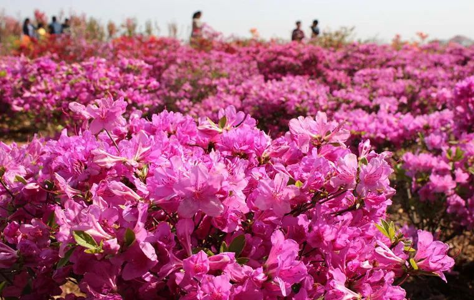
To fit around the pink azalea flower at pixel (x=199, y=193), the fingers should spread five centimetres.
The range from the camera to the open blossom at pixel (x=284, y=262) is sixty-eight centimetres.
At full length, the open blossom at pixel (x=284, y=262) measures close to six centimetres.
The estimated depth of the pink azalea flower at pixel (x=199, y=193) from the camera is sixty-seven centimetres.
